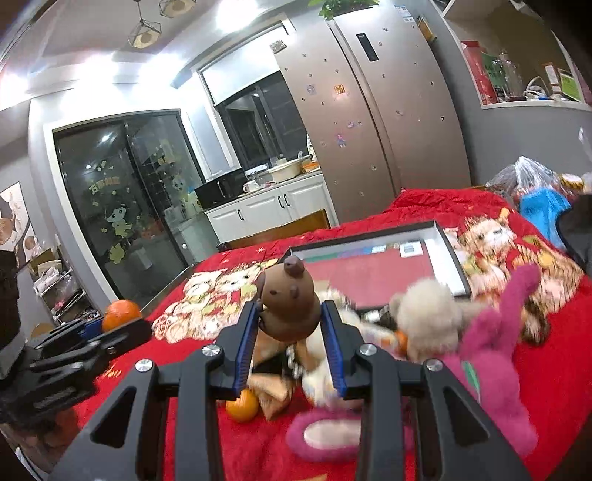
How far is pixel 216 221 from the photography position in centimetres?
221.5

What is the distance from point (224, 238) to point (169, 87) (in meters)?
1.970

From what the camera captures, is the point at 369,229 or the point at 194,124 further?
the point at 194,124

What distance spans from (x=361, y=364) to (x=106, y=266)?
1865 mm

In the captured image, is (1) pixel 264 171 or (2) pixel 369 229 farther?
(1) pixel 264 171

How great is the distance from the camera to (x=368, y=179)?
1213 millimetres

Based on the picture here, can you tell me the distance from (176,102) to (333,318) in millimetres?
2903

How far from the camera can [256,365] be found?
228 mm

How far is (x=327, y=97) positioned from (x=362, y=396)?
4.385 ft

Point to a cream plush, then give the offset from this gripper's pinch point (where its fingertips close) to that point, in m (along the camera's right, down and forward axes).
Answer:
(429,307), offset (0.110, 0.011, 0.024)

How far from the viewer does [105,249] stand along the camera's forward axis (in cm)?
130.8

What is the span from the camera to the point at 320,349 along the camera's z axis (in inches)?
7.73

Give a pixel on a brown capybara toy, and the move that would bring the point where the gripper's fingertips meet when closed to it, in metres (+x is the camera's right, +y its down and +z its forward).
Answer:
(291,303), offset (-0.001, -0.011, -0.029)

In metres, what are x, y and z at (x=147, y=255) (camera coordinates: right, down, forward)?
(-1.232, 0.063, 1.678)

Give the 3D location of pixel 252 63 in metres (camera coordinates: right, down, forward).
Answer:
(-0.376, -1.835, 1.700)

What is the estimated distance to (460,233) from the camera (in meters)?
0.332

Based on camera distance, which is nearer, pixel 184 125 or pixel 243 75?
pixel 243 75

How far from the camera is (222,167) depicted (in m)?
2.335

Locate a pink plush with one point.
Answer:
(492,355)

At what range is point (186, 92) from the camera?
6.544ft
